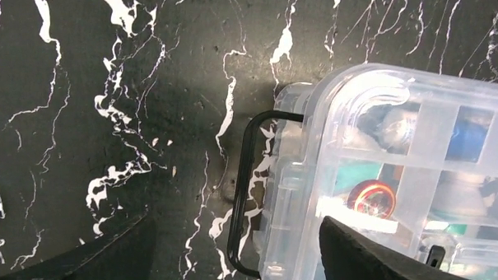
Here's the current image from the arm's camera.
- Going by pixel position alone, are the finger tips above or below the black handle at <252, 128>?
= below
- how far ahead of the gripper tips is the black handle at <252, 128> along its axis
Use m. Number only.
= 0.123
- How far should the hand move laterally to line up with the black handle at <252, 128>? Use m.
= 0.011 to the right
